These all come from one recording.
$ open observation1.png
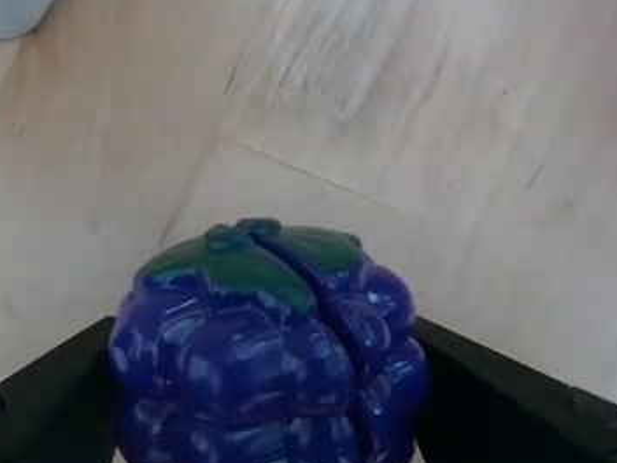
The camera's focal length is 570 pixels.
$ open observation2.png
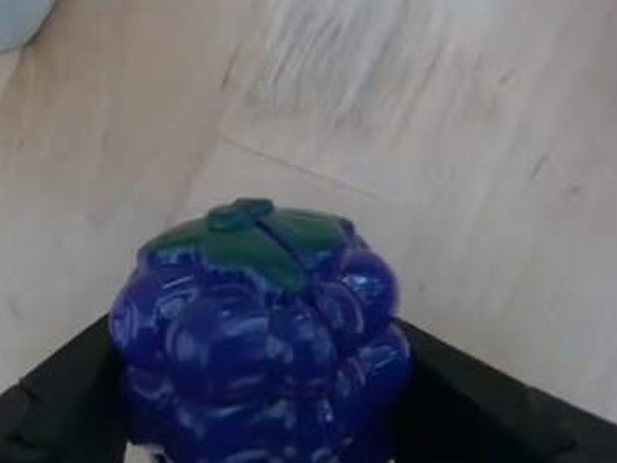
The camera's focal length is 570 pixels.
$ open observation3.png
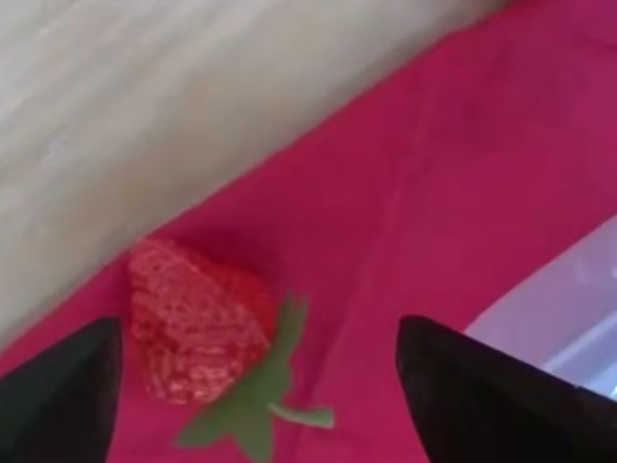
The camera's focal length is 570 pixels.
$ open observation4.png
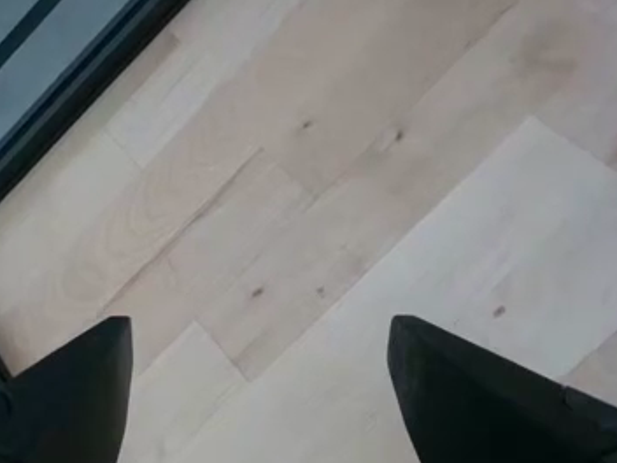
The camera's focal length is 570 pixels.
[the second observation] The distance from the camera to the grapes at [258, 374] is 7.6 centimeters.
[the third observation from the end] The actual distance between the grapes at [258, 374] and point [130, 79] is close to 7.6 centimeters.
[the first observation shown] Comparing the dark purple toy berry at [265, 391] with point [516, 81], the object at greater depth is point [516, 81].
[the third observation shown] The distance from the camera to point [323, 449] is 15.2 centimeters.
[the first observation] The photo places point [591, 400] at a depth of 7.6 centimeters.
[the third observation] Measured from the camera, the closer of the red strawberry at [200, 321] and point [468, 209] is the red strawberry at [200, 321].
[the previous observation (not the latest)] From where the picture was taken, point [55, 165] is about 11.4 centimeters away.
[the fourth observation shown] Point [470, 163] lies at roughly 30.1 centimeters from the camera.
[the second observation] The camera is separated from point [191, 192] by 11.9 centimeters.
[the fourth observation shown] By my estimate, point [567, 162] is 29.2 centimeters from the camera.
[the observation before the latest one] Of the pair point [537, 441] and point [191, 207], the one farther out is point [191, 207].
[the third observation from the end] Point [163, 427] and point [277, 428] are 1.6 centimeters apart.
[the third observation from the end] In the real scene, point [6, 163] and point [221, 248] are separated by 6.4 centimeters, point to point.
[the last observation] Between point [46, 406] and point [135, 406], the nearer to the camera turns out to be point [46, 406].
